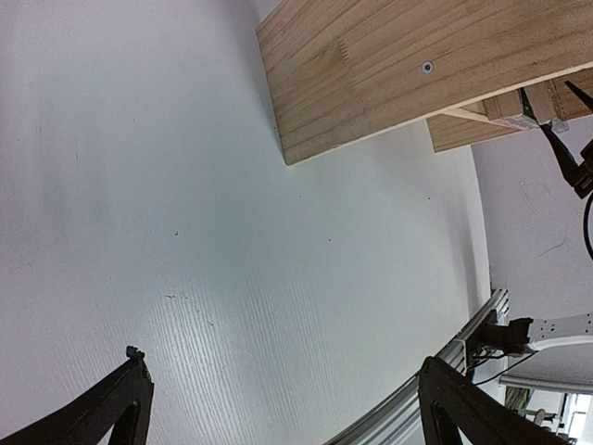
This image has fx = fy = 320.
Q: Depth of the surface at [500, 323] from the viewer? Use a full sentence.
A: From the viewpoint of this photo, the surface at [500, 323] is 728 mm away.
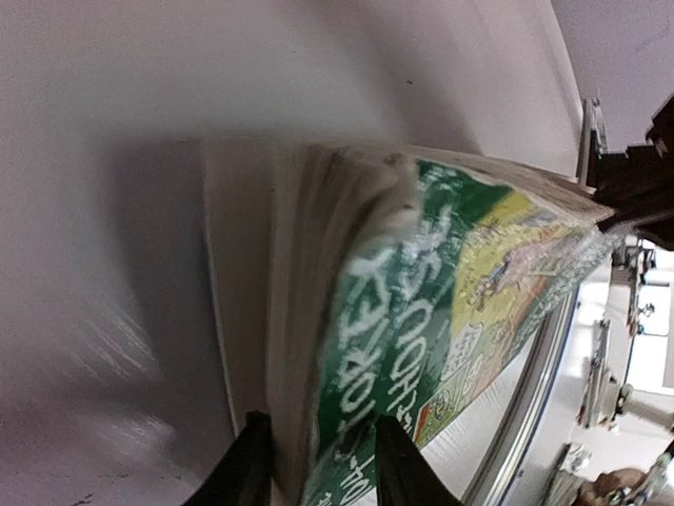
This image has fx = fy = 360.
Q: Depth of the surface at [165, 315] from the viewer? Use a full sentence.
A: From the viewpoint of this photo, the surface at [165, 315] is 92 mm away.
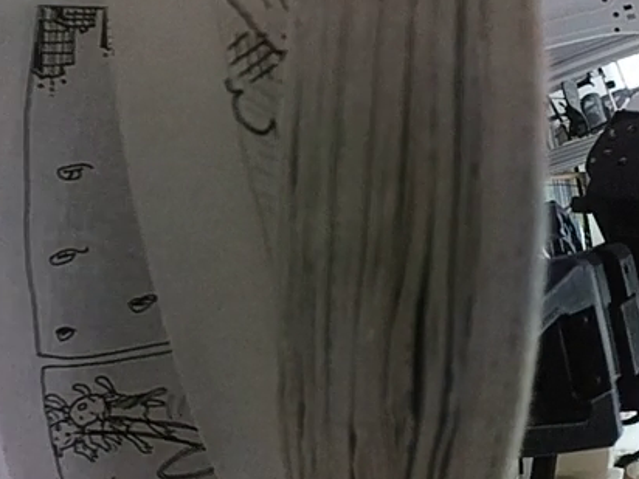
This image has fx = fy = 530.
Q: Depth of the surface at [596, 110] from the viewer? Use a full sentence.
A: From the viewpoint of this photo, the surface at [596, 110] is 4115 mm away.
